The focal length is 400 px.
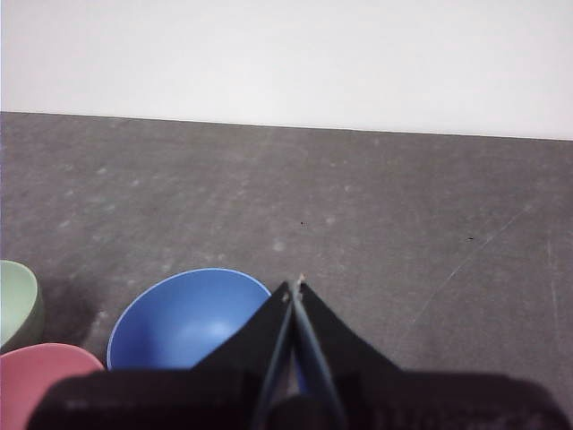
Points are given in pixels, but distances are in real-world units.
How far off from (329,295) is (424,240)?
0.517ft

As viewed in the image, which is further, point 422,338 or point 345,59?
point 345,59

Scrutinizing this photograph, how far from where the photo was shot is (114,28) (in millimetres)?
761

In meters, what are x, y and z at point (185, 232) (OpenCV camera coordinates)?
(-0.151, 0.026, 0.566)

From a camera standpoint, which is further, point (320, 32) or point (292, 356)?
point (320, 32)

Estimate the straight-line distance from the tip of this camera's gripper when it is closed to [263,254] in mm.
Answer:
405

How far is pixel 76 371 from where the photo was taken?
0.358 metres

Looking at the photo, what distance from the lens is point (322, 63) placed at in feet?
2.389

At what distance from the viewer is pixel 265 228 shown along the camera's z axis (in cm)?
56.5

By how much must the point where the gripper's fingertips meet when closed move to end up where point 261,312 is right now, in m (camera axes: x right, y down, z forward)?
(-0.009, -0.004, -0.018)

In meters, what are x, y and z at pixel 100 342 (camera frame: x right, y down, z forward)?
(-0.206, 0.138, 0.434)

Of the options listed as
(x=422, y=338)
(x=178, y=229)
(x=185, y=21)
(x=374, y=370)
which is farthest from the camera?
(x=185, y=21)

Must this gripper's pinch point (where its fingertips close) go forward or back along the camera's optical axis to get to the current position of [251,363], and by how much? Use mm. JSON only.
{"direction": "back", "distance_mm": 42}

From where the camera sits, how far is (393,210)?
58.4 centimetres

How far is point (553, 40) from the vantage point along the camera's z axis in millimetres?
638

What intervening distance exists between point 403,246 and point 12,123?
84.6 cm

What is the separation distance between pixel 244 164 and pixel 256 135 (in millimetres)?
103

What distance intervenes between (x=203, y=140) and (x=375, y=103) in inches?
13.06

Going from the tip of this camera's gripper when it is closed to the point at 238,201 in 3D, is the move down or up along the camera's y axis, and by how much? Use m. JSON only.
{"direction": "up", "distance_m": 0.049}

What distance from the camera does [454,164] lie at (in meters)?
0.674

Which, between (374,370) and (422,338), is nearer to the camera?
(374,370)

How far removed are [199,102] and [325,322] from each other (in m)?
0.788

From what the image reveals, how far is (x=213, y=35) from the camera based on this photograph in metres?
0.734

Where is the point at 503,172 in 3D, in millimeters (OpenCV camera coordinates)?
(335, -66, 649)

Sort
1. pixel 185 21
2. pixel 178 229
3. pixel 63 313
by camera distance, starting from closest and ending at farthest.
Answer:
1. pixel 63 313
2. pixel 178 229
3. pixel 185 21

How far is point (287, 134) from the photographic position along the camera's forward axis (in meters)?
0.777

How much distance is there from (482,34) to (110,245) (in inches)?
25.68
